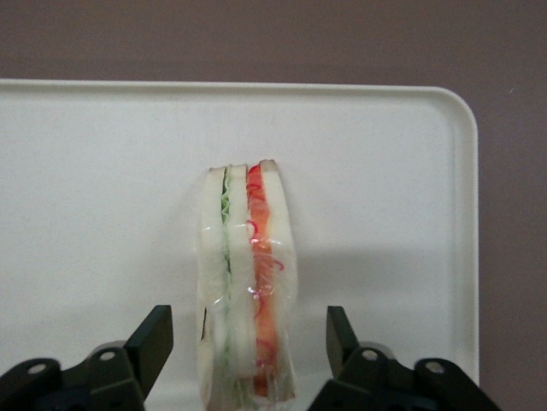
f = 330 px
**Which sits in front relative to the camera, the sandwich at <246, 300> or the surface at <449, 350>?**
The sandwich at <246, 300>.

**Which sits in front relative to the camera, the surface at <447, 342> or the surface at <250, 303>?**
The surface at <250, 303>.

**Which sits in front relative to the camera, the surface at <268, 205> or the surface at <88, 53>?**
The surface at <268, 205>.

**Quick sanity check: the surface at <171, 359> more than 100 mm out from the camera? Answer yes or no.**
Yes.

